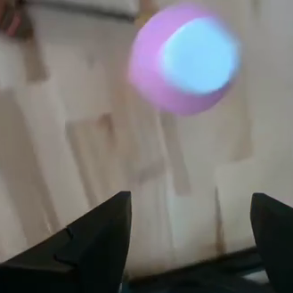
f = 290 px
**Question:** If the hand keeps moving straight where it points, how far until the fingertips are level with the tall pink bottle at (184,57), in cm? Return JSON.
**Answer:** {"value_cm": 2.0}

